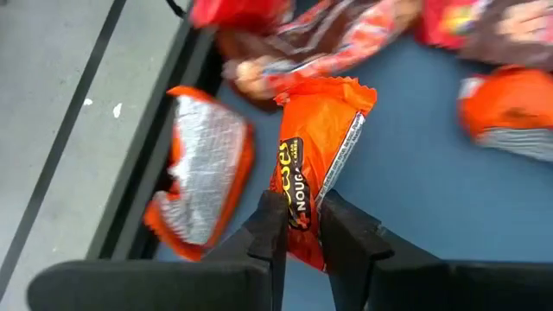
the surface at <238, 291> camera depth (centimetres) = 4
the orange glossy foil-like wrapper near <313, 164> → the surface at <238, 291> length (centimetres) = 6
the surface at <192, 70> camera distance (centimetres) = 12
